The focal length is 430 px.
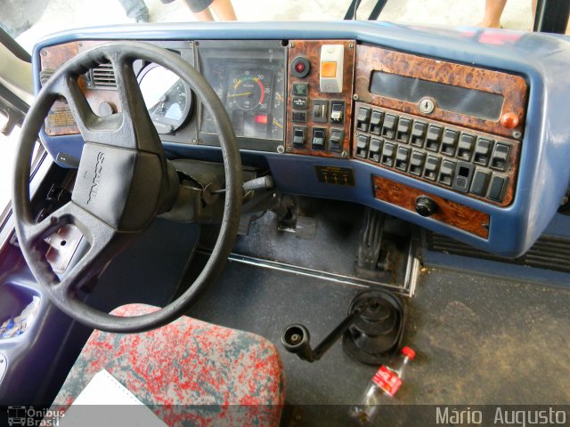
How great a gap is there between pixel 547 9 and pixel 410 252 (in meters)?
0.89

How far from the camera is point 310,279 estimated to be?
68.6 inches

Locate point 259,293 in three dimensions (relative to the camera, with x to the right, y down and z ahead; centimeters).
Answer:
(-10, 33, 178)

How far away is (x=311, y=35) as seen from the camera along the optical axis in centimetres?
104

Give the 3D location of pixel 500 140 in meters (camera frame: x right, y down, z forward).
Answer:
(0.44, -0.15, 0.87)

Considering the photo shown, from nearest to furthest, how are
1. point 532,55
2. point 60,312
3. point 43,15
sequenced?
1. point 532,55
2. point 60,312
3. point 43,15

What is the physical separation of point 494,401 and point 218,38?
136 cm

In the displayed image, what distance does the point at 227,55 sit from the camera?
1152mm

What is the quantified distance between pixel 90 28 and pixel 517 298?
163cm

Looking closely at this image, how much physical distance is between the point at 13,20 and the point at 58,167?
2298 millimetres

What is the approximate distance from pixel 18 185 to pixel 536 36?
126cm

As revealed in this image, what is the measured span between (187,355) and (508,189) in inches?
33.7

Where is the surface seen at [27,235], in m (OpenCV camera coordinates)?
(-0.55, 0.05, 0.93)

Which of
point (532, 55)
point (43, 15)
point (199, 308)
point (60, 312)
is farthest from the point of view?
point (43, 15)

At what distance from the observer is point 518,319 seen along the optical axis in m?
1.46

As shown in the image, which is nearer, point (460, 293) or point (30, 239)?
point (30, 239)

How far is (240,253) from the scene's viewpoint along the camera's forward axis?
6.16 feet

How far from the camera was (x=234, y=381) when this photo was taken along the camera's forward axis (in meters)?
1.07

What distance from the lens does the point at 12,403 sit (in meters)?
1.21

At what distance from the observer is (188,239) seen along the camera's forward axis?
1.92 metres

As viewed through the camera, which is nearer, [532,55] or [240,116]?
[532,55]

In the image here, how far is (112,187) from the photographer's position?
33.8 inches

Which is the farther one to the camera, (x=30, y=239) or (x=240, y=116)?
(x=240, y=116)
